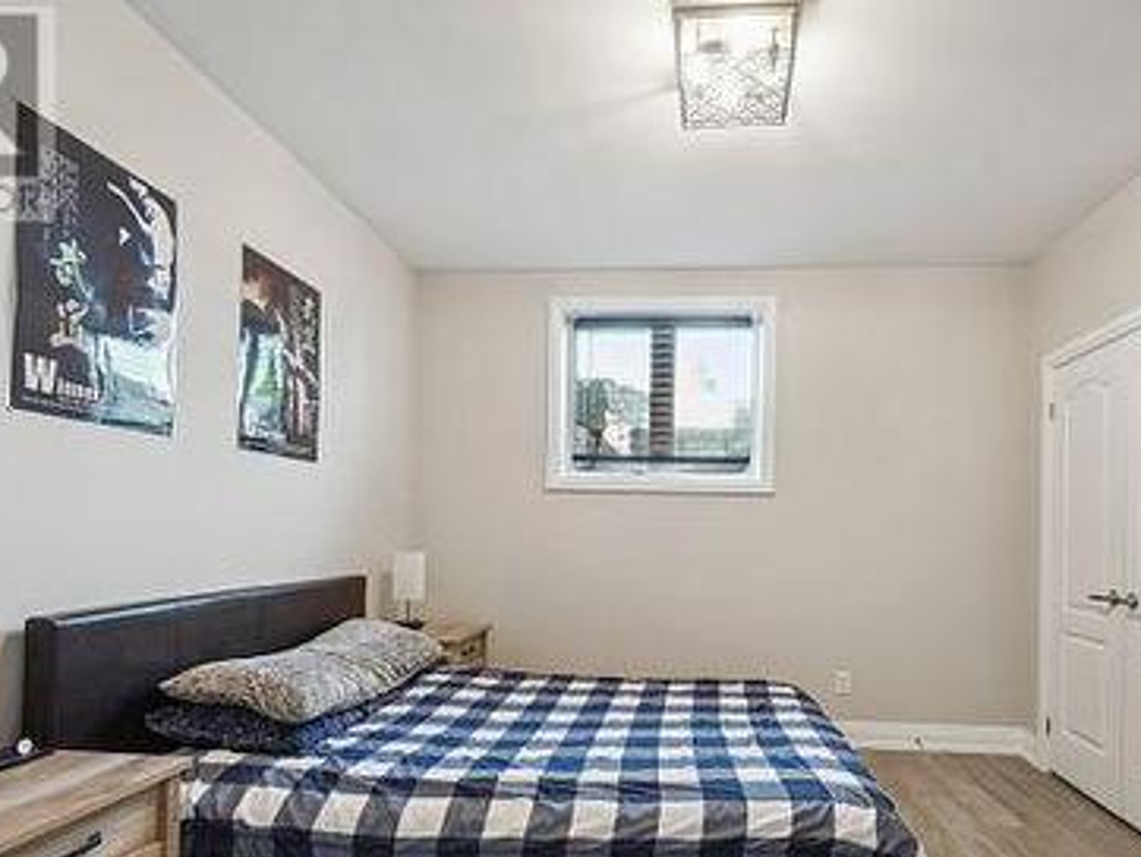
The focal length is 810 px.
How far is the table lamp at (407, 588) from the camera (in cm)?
399.0
